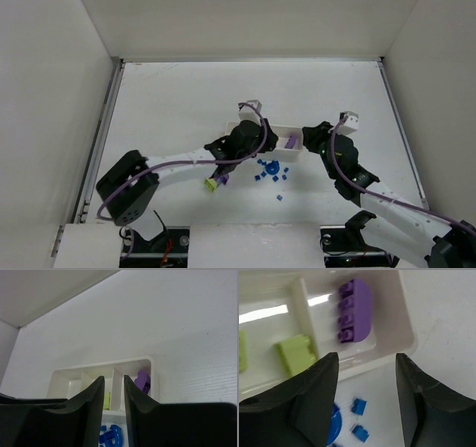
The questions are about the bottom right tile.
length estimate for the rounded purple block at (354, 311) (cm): 6
